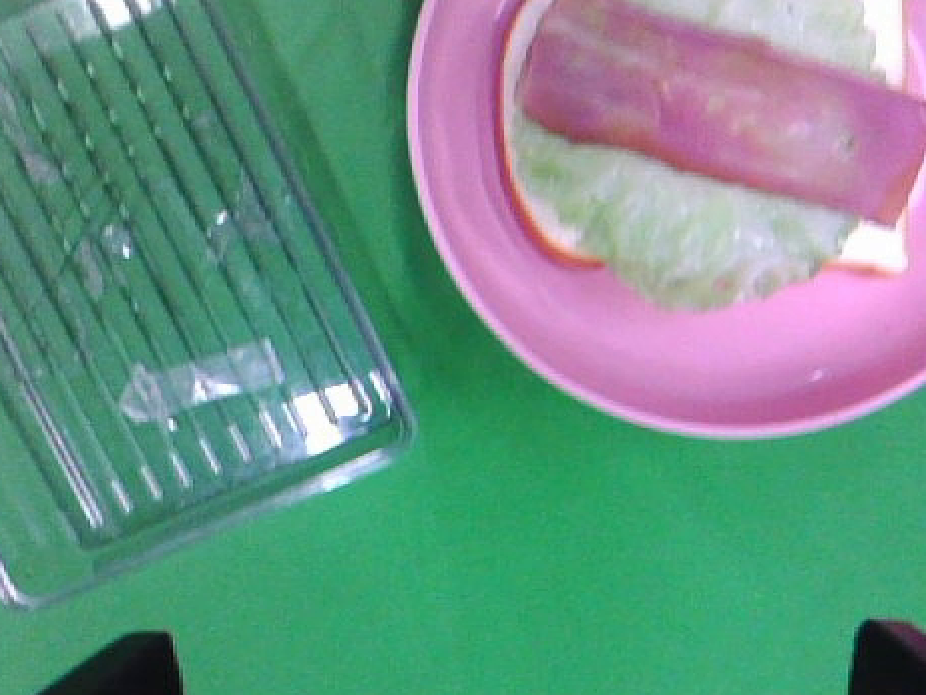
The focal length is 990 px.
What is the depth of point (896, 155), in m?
0.311
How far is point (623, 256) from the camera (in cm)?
31.9
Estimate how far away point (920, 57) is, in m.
0.332
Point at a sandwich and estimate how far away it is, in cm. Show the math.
Pixel: (714, 149)
Endpoints: (503, 153), (924, 153)
Size in the image = 924 - 503 = 421 px
Actual size ≈ 13.2 cm
Depth = focal length × actual size / size in the image = 990 × 13.2 / 421 = 31.0 cm
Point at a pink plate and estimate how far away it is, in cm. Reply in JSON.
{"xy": [840, 344], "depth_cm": 34.1}
